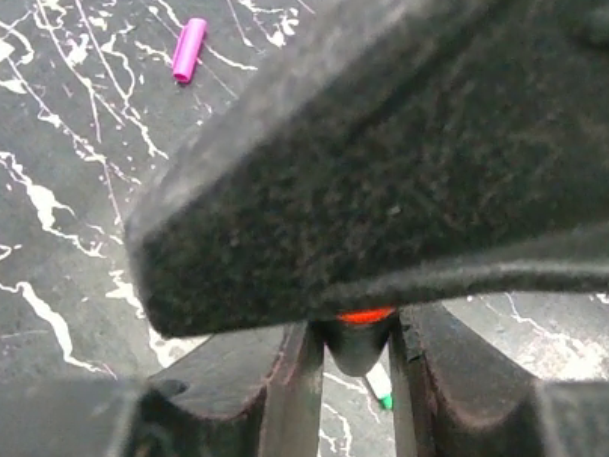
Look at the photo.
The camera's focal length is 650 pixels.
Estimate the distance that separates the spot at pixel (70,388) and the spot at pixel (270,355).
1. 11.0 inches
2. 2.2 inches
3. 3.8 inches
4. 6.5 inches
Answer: 2
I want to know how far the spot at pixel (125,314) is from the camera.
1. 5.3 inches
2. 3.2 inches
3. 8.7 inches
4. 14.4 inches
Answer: 4
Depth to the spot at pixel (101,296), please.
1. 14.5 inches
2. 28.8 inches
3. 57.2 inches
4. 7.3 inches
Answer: 1
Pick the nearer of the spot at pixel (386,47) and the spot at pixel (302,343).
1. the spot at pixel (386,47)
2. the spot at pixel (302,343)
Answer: 1
